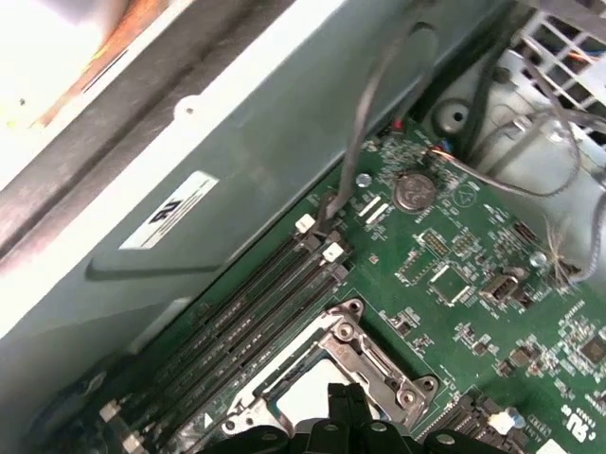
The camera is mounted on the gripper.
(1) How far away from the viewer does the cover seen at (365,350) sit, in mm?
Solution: 196 millimetres
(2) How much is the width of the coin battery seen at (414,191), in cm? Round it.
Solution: 2 centimetres
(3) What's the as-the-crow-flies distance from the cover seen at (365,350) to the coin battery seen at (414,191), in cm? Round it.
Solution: 9 centimetres
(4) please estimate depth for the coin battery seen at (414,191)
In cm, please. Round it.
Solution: 20 centimetres
